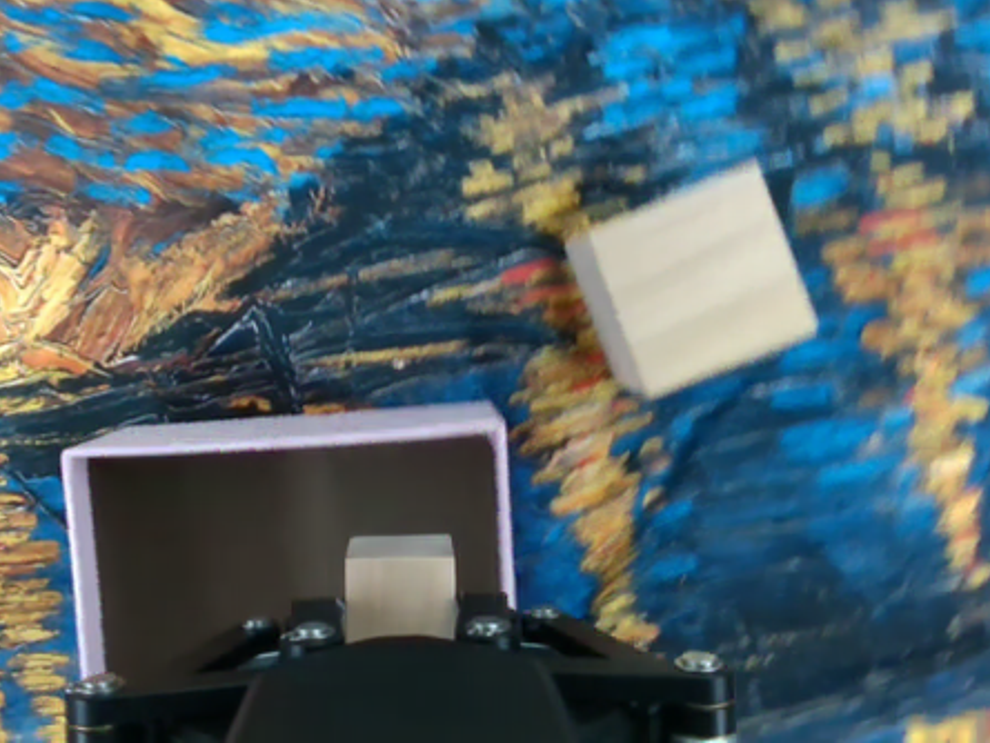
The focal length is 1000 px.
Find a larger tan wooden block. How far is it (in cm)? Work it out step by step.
Location: (688, 272)
Opposite edges: (658, 201), (725, 370)
Size in the image = √((725 − 658)² + (370 − 201)²) = 182 px
Actual size ≈ 6.2 cm
Distance from the camera = focal length × actual size ÷ size in the image = 1000 × 6.2 ÷ 182 = 34.1 cm
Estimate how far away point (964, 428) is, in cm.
39.7
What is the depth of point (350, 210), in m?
0.395
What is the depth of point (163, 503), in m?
0.391
